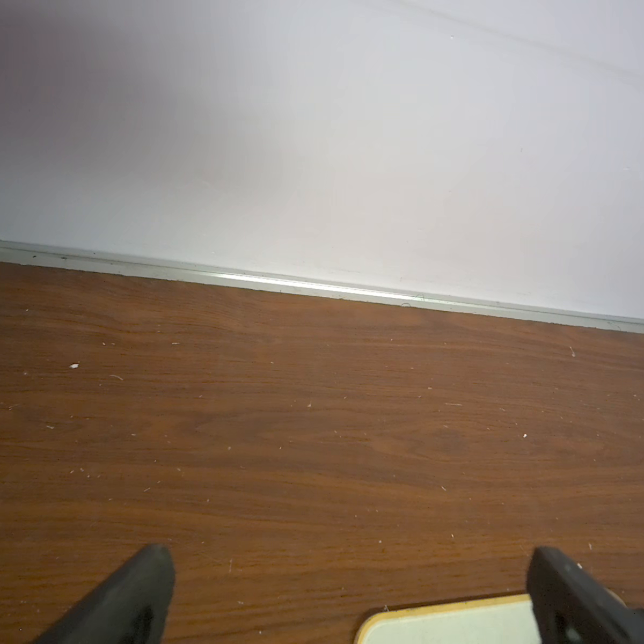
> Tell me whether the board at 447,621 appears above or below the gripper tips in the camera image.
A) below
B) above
A)
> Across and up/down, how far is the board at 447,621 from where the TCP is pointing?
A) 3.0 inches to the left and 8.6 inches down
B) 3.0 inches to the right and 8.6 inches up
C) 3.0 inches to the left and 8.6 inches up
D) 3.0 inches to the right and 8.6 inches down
D)
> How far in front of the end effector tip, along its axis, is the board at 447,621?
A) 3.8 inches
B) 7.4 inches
A)
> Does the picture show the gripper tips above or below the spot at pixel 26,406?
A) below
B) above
A)
